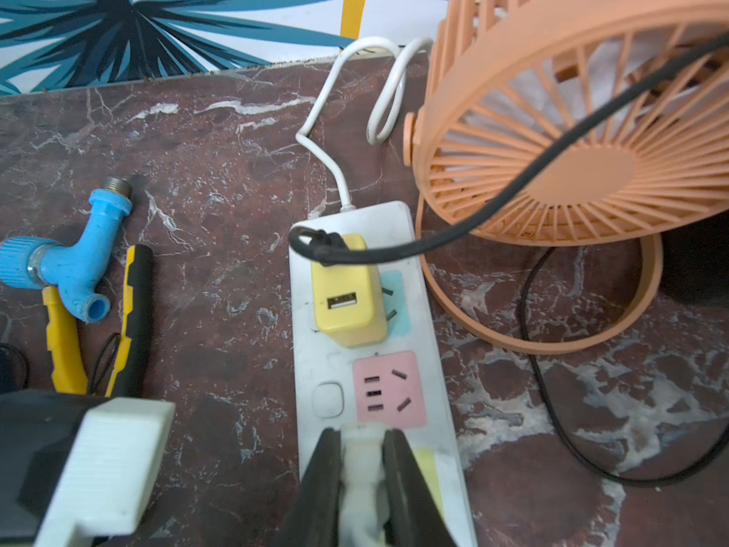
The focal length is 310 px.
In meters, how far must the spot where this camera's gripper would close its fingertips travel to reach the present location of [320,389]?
0.069

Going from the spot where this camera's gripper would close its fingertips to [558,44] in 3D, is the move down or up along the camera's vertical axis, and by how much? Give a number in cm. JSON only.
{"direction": "up", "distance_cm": 10.5}

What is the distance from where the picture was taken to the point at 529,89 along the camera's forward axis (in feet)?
0.308

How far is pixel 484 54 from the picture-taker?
9.4cm

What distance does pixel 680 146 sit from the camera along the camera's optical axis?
10.4cm

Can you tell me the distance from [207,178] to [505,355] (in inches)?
10.32

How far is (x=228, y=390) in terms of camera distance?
0.660 ft

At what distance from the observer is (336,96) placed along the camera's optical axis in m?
0.269

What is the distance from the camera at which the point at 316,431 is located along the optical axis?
0.156 metres

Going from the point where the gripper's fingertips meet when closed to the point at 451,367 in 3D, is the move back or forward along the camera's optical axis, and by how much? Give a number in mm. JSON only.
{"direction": "forward", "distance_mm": 89}

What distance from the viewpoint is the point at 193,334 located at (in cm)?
21.8

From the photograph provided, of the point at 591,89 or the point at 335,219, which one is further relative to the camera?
the point at 335,219

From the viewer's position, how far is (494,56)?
91 millimetres

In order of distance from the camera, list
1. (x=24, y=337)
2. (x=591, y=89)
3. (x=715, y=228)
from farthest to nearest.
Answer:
(x=24, y=337), (x=715, y=228), (x=591, y=89)

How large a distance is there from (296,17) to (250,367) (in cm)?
29.0

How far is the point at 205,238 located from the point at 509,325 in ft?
0.748

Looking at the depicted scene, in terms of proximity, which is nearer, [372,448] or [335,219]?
[372,448]

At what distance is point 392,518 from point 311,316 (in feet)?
0.392

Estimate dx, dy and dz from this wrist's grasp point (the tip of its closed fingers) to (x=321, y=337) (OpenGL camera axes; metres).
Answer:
(-0.023, 0.017, -0.075)

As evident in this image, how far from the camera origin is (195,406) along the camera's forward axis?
7.92 inches

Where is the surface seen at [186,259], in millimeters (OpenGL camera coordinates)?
(-140, 10, -239)

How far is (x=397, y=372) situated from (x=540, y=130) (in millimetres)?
116

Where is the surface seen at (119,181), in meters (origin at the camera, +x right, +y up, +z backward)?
(-0.203, 0.071, -0.251)

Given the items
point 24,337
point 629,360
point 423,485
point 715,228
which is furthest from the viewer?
point 24,337

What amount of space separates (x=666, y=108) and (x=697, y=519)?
0.175m

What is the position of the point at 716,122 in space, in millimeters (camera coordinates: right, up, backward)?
(107, 43, -94)

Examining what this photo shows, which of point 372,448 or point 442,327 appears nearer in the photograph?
point 372,448
